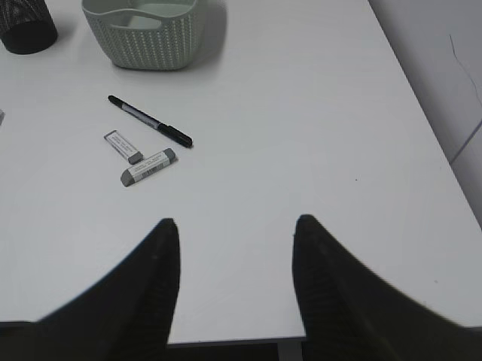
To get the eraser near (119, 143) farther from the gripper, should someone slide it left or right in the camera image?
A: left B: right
A

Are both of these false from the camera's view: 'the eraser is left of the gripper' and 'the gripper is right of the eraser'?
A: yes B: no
B

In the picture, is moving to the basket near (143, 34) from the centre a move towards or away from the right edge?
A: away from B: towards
A

